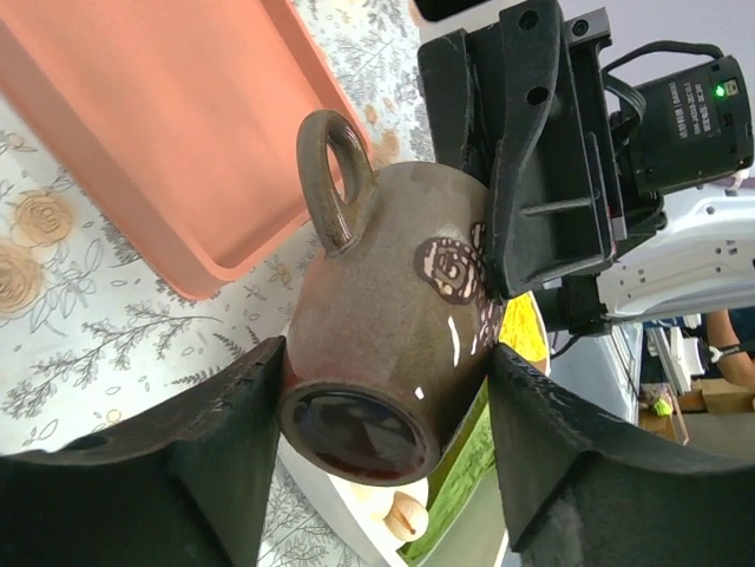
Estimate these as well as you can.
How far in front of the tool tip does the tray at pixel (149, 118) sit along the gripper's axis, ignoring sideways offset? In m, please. about 0.207 m
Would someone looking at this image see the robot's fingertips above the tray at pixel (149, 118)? no
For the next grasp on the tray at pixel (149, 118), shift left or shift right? left
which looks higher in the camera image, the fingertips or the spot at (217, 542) the fingertips
